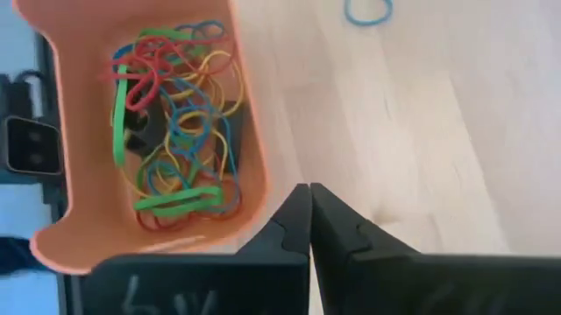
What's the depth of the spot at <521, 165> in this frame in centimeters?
22.5 centimeters, roughly.
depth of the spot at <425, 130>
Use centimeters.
About 23.4 centimeters.
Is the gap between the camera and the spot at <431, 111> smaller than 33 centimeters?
yep
